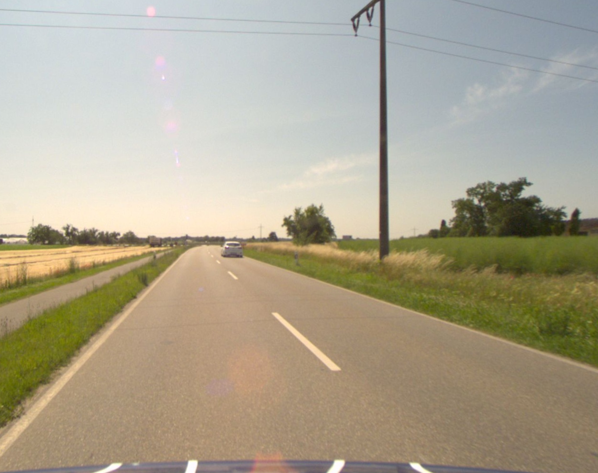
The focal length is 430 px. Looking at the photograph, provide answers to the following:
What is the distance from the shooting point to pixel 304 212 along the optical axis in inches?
2200

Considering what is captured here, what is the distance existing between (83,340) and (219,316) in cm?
338

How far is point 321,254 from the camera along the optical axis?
31.9 m

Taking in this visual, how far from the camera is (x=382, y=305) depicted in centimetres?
1189

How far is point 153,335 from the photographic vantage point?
7349 millimetres

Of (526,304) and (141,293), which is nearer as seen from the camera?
(526,304)

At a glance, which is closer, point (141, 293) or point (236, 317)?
point (236, 317)

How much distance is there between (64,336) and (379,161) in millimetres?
15107

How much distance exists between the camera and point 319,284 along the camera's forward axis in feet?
54.7

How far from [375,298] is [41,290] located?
13.0 m

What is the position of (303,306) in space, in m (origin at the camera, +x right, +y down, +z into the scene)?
(0.02, 1.74, 11.16)

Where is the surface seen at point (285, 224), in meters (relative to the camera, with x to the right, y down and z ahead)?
(-2.28, -1.63, 58.53)

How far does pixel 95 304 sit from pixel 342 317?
228 inches

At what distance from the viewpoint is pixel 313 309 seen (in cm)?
1073

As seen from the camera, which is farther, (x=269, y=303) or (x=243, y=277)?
(x=243, y=277)

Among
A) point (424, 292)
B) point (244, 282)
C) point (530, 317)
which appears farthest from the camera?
point (244, 282)

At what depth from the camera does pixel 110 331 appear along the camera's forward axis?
7484mm

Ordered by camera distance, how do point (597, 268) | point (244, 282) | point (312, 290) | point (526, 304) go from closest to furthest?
1. point (526, 304)
2. point (312, 290)
3. point (244, 282)
4. point (597, 268)

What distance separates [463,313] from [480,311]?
1.24 feet

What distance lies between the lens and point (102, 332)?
721 cm

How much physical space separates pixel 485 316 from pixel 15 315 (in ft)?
38.9

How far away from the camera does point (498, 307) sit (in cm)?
1059

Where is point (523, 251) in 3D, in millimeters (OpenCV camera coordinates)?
(7941, 597, 18666)
